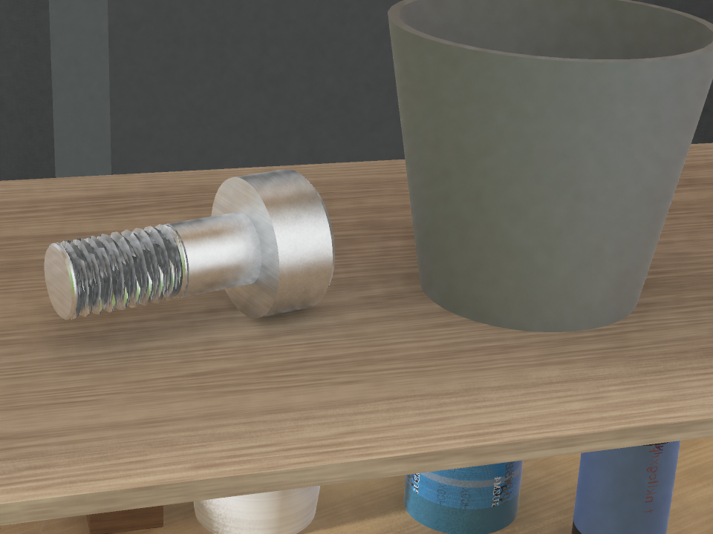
Distance, the cup at 544,150 to pixel 310,18 in mm?
Answer: Roughly 1147 mm.
How do pixel 351,499 and the bolt at 229,249 compare, which is closer to the camera?
Answer: The bolt at 229,249.
Compute the depth of the cup at 544,150 in camera coordinates. In mm, please.
Answer: Roughly 342 mm.
Checking: how far is pixel 542,139 from the bolt at 229,249 in mm?
Answer: Roughly 84 mm.
How far off is pixel 589,358 from pixel 448,27 in mm?
Answer: Roughly 109 mm.
How far does the camera sit from pixel 213,342 in mm?
Answer: Roughly 356 mm.
I'd like the distance from the camera to pixel 310,18. In mm, please.
Answer: Roughly 1461 mm.
Work out how far pixel 213,342 is from pixel 521,465. In mm, please.
Answer: Roughly 347 mm.
